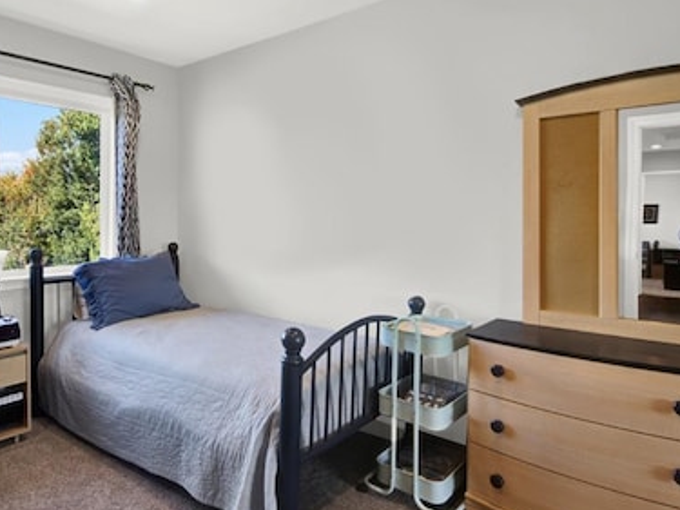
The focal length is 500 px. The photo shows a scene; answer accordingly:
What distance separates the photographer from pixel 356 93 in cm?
296

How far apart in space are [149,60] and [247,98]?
0.95 m

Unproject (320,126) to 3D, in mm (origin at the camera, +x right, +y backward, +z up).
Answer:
(-139, -3113, 821)

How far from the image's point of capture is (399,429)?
287 cm

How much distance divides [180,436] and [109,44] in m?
2.76

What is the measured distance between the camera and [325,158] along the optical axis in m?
3.11

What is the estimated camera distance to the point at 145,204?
368cm

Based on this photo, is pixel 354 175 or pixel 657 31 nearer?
pixel 657 31

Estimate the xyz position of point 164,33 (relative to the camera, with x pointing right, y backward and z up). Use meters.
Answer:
(-1.19, -3.16, 1.50)

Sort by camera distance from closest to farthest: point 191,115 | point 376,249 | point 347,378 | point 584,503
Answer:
point 584,503 → point 347,378 → point 376,249 → point 191,115

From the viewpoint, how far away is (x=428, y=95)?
107 inches

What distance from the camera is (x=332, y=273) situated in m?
3.14

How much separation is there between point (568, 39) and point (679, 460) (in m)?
1.75

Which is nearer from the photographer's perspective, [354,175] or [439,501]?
[439,501]

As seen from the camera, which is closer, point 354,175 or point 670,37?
point 670,37

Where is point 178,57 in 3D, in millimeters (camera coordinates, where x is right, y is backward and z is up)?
(-1252, -3639, 1528)

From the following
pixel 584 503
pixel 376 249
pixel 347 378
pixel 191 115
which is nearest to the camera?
pixel 584 503

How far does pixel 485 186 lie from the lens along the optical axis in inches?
101

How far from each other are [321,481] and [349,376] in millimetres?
585

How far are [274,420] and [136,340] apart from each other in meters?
1.11

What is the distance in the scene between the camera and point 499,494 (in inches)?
85.2

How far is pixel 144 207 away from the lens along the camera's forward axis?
367 cm

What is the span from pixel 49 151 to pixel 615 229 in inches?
133
